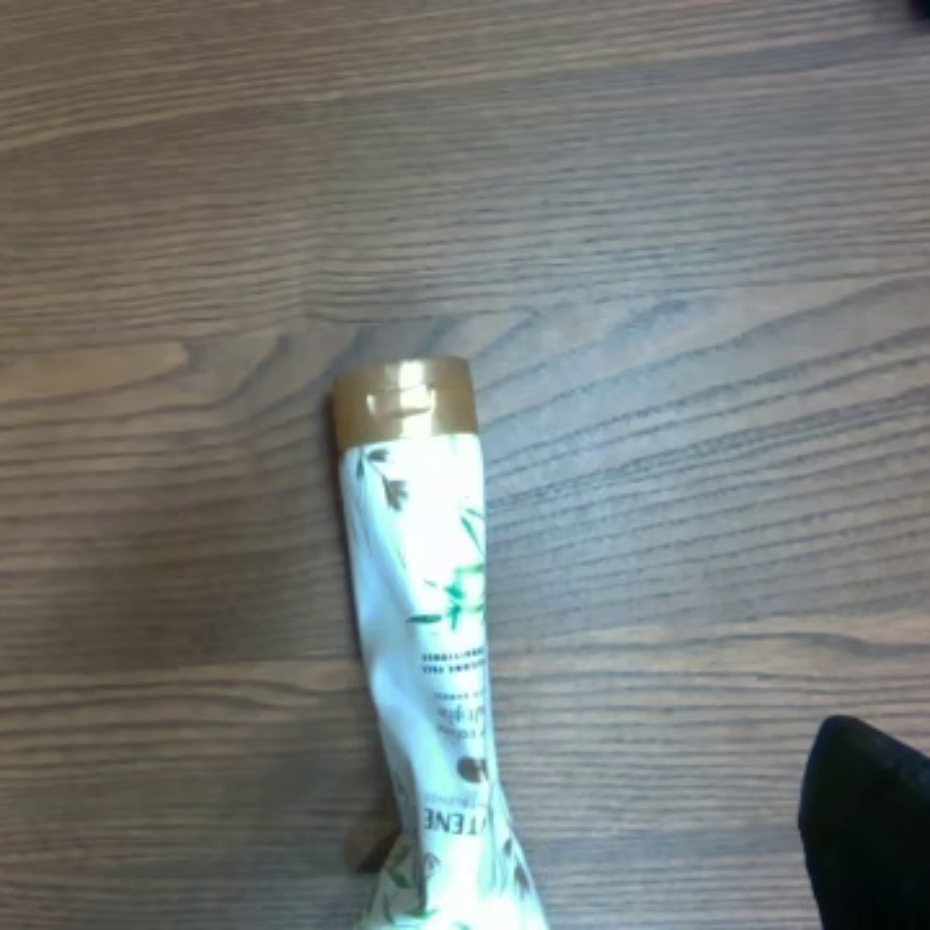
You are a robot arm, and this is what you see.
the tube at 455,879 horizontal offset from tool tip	right 3.3 centimeters
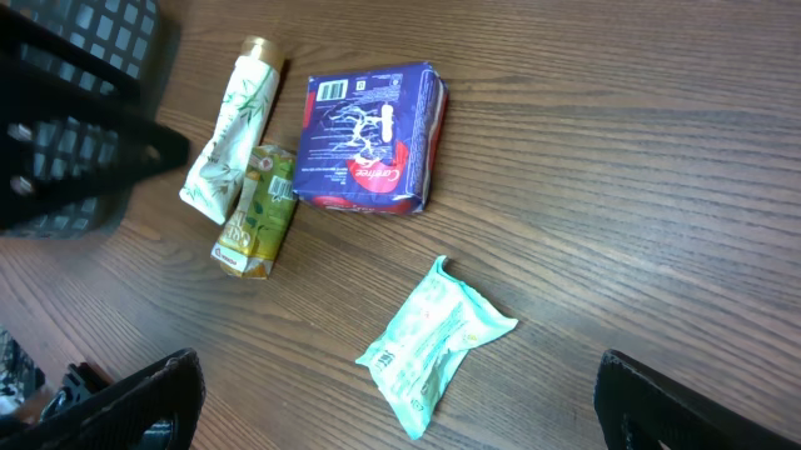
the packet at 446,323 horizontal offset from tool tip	right 3.7 centimeters
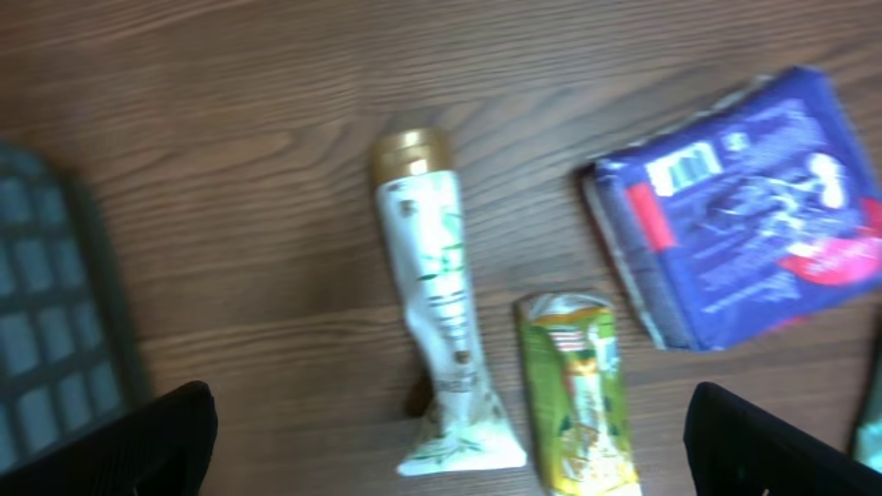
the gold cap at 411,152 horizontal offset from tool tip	left 1.7 centimeters
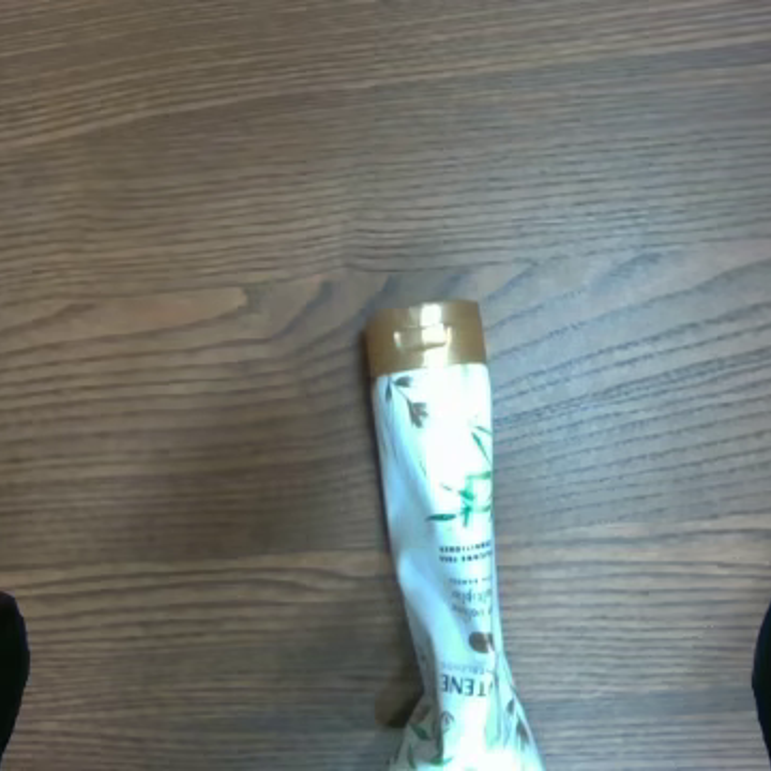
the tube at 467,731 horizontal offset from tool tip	right 3.3 centimeters
